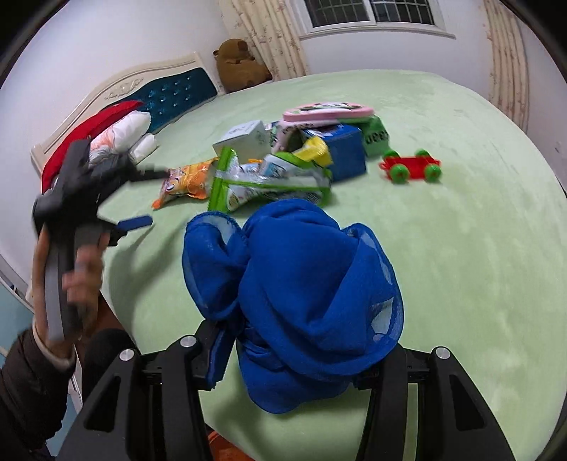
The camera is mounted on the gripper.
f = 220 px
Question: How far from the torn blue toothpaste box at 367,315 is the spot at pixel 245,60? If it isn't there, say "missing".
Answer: missing

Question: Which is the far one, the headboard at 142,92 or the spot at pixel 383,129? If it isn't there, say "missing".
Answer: the headboard at 142,92

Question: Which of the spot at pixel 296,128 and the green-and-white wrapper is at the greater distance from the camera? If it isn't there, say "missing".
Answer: the spot at pixel 296,128

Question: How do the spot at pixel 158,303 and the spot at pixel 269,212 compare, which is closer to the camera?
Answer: the spot at pixel 269,212

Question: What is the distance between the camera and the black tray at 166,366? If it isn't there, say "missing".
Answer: missing

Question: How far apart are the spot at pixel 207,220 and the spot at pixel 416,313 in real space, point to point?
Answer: 12.5 cm

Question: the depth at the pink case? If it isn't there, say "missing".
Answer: 20.0 cm

